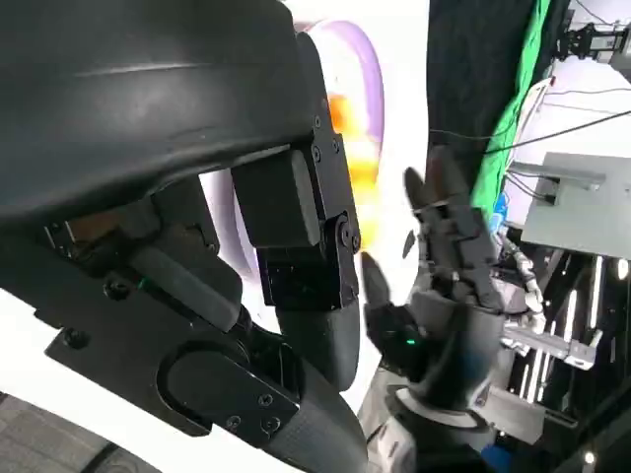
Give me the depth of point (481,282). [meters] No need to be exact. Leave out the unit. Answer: 0.26
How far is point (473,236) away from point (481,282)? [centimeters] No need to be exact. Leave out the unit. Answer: 3
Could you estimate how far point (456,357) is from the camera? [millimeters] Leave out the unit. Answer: 247
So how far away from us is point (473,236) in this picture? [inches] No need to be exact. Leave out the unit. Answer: 10
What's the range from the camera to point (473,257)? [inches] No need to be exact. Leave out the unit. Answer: 10
